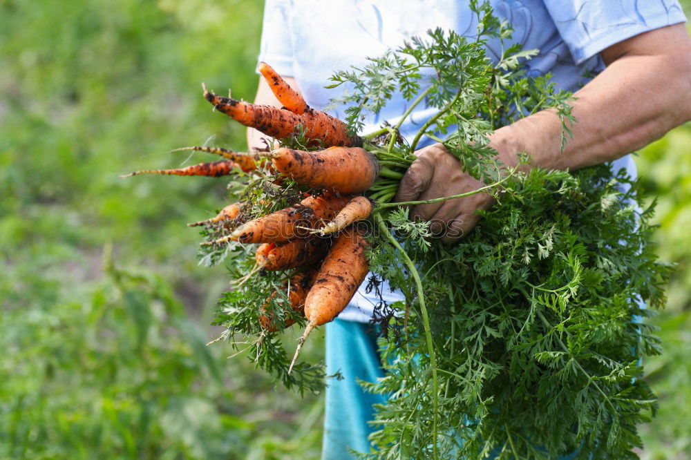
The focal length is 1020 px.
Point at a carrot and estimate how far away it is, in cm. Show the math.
Location: (285, 121)
Endpoints: (204, 96), (361, 140)
Apparent size = sqrt((361 - 204)^2 + (140 - 96)^2) = 163 px
True size ≈ 16.3 cm
Depth = focal length * true size / apparent size = 1020 * 16.3 / 163 = 102.0 cm
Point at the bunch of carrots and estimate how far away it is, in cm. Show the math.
Location: (309, 218)
Endpoints: (263, 63), (332, 320)
Apparent size = sqrt((332 - 263)^2 + (320 - 63)^2) = 266 px
True size ≈ 26.6 cm
Depth = focal length * true size / apparent size = 1020 * 26.6 / 266 = 102.0 cm
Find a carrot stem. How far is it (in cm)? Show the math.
Location: (424, 320)
Endpoints: (379, 214), (437, 454)
Apparent size = sqrt((437 - 379)^2 + (454 - 214)^2) = 247 px
True size ≈ 23.7 cm
Depth = focal length * true size / apparent size = 1020 * 23.7 / 247 = 97.9 cm
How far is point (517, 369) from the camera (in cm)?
103.1
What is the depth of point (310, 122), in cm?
103.3
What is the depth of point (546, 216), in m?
1.083
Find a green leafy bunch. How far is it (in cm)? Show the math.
Location: (526, 327)
Endpoints: (419, 457), (636, 184)
Apparent size = sqrt((636 - 419)^2 + (457 - 184)^2) = 349 px
True size ≈ 35.7 cm
Depth = focal length * true size / apparent size = 1020 * 35.7 / 349 = 104.3 cm
